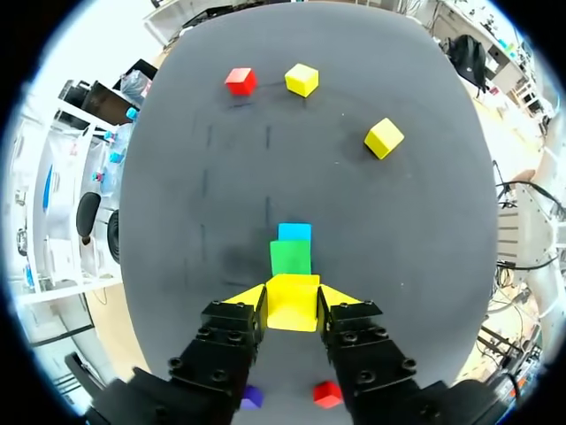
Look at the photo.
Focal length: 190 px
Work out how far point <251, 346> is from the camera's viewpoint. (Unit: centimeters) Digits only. 6
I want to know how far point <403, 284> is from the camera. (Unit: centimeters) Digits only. 18
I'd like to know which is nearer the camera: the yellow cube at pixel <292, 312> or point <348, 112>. yellow cube at pixel <292, 312>
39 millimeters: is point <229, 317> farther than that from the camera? Yep.
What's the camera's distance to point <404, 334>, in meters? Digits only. 0.18
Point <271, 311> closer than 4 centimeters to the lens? Nope.
